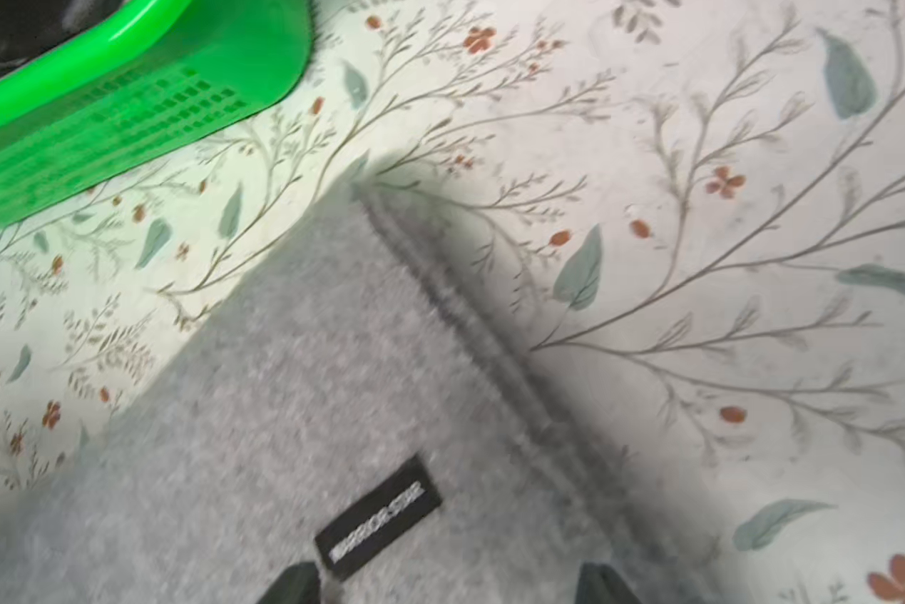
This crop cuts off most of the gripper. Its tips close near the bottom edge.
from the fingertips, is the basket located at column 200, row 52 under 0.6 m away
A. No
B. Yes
B.
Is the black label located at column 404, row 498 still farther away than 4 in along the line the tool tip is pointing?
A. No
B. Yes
A.
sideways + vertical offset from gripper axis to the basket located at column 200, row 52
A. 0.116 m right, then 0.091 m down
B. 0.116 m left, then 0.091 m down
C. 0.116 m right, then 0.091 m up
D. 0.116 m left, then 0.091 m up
D.
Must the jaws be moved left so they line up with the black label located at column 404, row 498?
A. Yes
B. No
A.
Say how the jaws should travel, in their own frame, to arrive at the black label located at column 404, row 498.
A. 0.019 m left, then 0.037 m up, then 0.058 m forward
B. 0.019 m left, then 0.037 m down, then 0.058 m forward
B.
